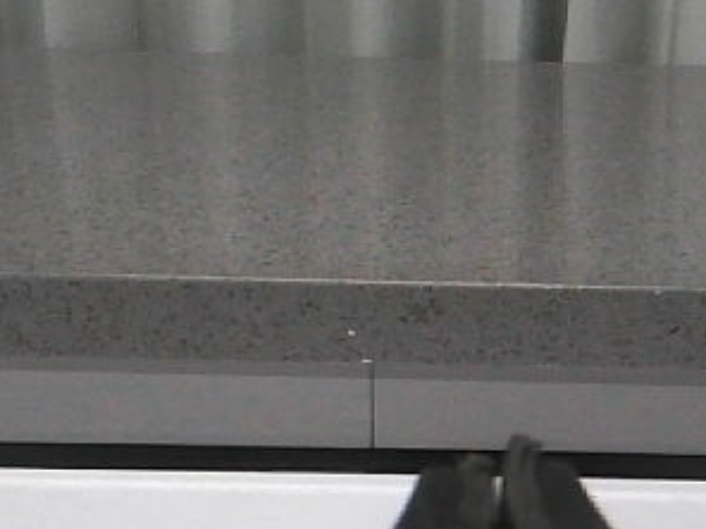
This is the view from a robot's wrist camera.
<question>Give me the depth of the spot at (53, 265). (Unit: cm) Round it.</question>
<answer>Approximately 54 cm</answer>
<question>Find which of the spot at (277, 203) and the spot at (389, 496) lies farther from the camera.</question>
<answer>The spot at (277, 203)</answer>
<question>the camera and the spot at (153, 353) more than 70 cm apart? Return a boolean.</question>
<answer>False</answer>
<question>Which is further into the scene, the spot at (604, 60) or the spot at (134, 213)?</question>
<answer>The spot at (604, 60)</answer>
